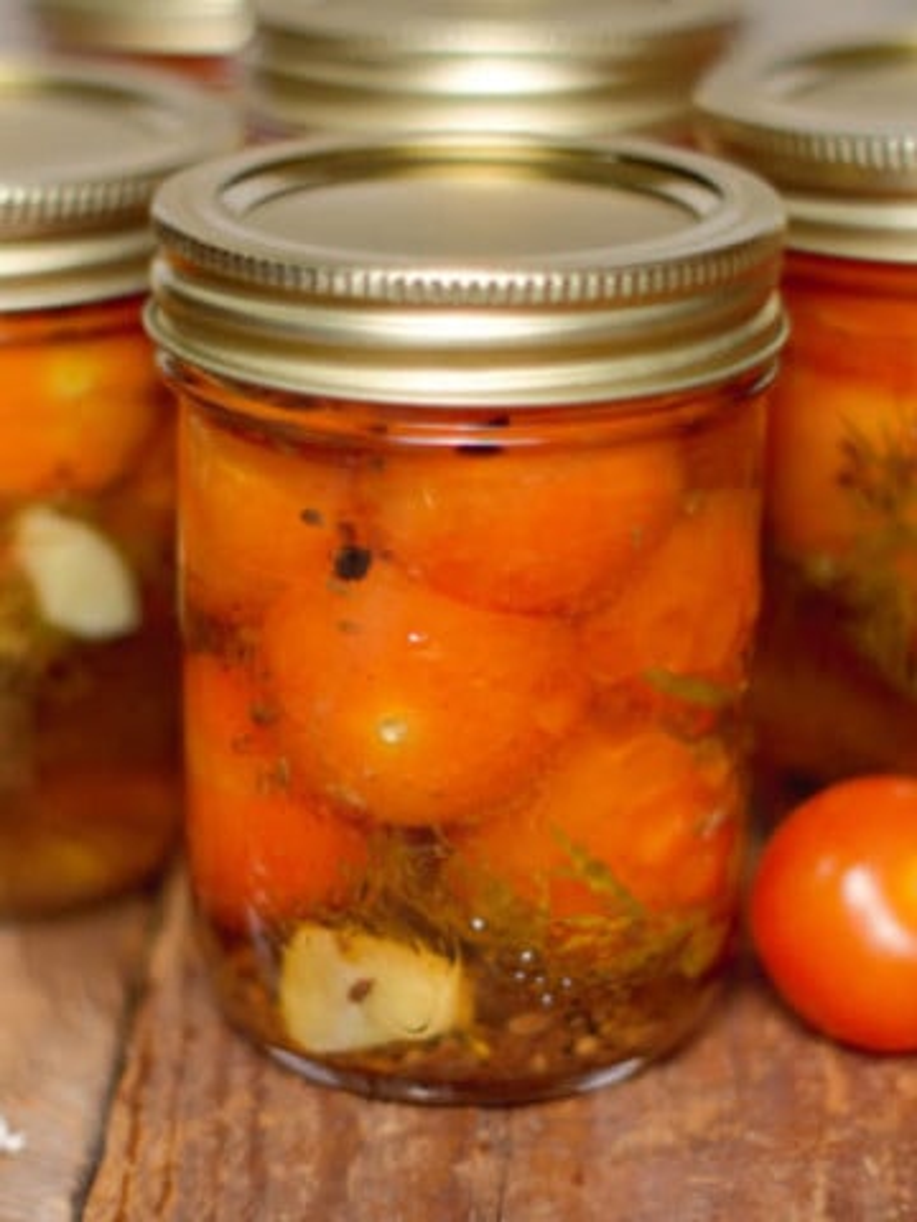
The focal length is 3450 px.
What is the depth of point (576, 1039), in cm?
42.6
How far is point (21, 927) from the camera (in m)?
0.470
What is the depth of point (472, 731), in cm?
40.4
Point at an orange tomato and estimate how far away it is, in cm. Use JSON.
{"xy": [416, 696], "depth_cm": 40.4}
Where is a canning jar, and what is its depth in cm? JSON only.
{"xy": [469, 594], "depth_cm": 39.8}
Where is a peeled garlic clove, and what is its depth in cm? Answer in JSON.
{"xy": [368, 991], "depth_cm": 41.8}
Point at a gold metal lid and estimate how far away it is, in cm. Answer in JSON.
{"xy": [469, 271], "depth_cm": 38.6}
